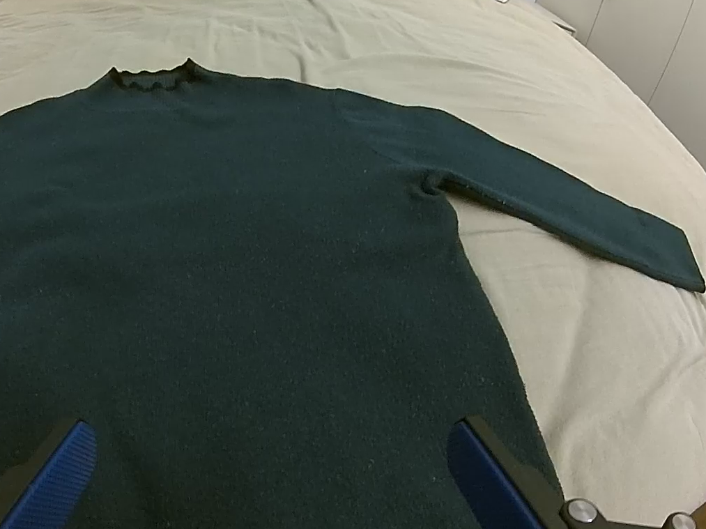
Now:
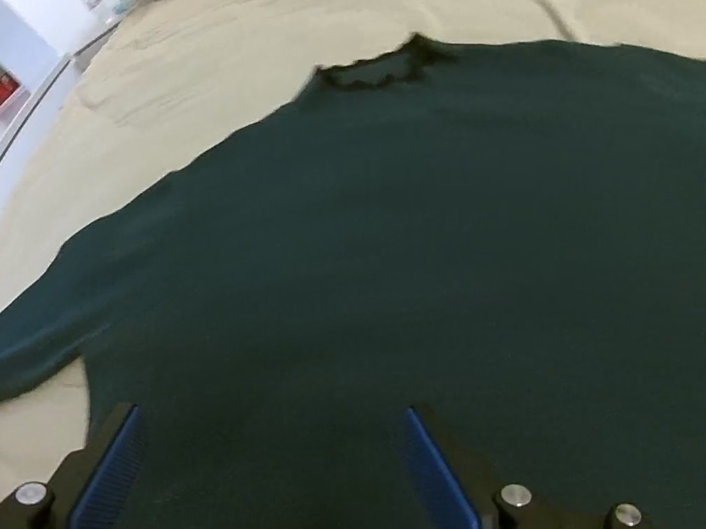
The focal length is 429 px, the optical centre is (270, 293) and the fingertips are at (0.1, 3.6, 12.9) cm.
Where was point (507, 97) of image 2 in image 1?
[232, 108]
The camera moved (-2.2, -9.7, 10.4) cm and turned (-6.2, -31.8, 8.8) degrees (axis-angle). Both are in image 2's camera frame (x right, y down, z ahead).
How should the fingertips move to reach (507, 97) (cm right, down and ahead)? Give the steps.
Match in image 1: (232, 108)
Lens distortion: too large to triangulate
Depth ≈ 23.3 cm
Right of the camera ≈ 15.9 cm
Down from the camera ≈ -13.1 cm
Offset = (right, down, depth) − fingertips = (15.9, -13.1, 23.3) − (0.1, 3.6, 12.9) = (15.8, -16.7, 10.4) cm
Between the fingers? no
